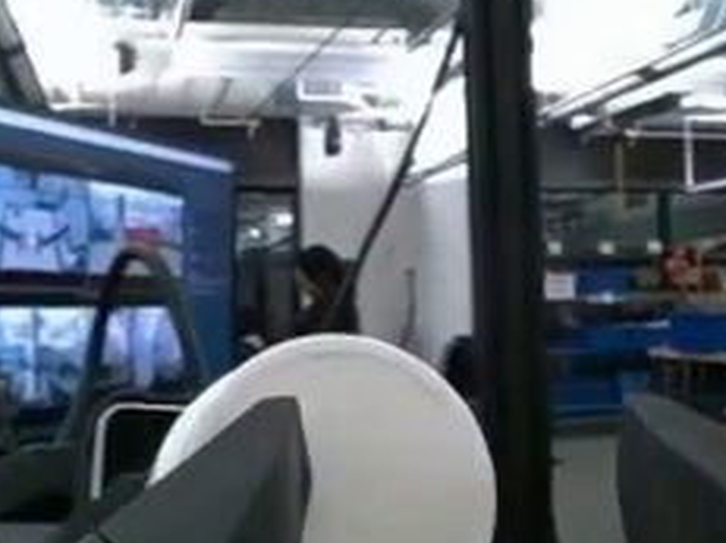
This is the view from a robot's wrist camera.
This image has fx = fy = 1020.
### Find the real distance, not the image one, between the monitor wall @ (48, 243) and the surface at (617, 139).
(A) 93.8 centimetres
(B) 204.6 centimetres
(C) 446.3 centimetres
C

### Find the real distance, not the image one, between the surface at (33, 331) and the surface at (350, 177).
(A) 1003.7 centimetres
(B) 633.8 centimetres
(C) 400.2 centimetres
C

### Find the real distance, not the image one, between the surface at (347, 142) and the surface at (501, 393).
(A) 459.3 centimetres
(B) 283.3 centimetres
A

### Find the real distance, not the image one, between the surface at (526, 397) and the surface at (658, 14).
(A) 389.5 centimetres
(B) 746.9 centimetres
A

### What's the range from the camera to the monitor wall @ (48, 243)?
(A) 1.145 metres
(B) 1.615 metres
A

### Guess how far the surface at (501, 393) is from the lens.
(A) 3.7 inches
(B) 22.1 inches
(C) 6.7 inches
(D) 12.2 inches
B

